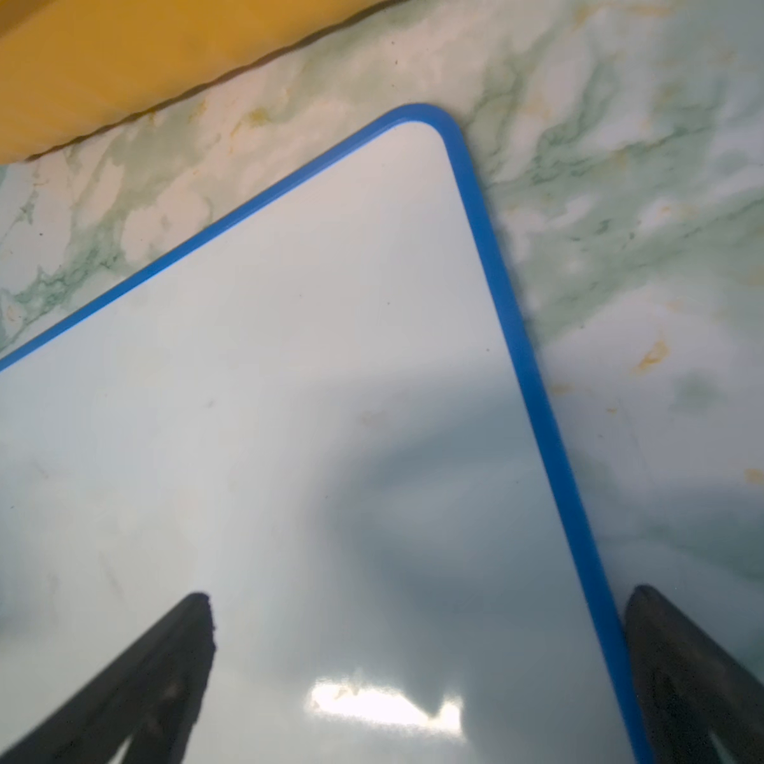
For the tool tip to get to the whiteboard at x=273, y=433, move it 1.7 inches left, 0.2 inches up and 2.3 inches forward.
